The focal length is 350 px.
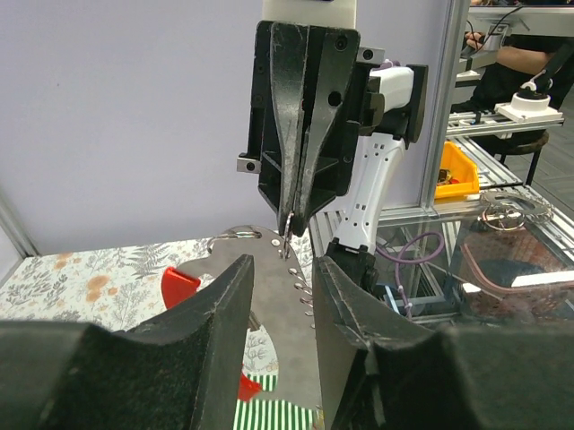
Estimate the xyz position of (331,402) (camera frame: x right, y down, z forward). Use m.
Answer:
(0.012, 0.051, 0.096)

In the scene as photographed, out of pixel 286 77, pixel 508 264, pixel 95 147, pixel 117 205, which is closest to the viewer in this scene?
pixel 286 77

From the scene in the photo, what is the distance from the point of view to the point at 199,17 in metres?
0.639

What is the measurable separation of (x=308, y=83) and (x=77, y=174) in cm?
78.4

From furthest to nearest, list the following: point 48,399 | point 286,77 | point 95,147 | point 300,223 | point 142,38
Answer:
point 95,147 → point 142,38 → point 286,77 → point 300,223 → point 48,399

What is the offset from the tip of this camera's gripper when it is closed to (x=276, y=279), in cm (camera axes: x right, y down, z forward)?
(-0.2, 1.0, 1.7)

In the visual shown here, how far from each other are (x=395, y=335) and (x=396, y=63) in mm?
653

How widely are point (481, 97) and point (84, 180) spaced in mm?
1513

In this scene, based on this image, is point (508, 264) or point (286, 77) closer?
point (286, 77)

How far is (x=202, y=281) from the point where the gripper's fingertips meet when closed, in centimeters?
5.3

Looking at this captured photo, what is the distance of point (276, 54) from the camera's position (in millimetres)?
194

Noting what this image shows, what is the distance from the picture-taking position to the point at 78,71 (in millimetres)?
676

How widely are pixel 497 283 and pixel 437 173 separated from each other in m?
0.288

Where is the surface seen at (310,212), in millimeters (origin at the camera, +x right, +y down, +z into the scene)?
(12, -4, 199)

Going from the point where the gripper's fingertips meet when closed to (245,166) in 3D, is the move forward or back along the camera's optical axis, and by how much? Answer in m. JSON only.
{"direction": "forward", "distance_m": 0.089}

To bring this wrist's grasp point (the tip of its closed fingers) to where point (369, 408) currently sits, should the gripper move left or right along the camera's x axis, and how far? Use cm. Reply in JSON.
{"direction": "right", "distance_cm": 1.8}

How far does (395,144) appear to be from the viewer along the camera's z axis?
0.554 meters

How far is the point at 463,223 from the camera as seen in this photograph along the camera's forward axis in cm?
81.9

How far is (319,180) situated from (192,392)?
0.178 metres

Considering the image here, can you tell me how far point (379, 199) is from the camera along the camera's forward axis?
0.557 meters

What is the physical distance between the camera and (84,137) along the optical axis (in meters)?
0.751

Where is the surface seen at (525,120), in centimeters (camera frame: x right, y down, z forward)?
(82.0, -34.5, 119.8)

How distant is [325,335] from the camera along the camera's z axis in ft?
0.365

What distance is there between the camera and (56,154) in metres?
0.769

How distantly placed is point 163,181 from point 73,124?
0.217 m

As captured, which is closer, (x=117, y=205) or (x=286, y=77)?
(x=286, y=77)

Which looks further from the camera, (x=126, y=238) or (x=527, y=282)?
(x=126, y=238)
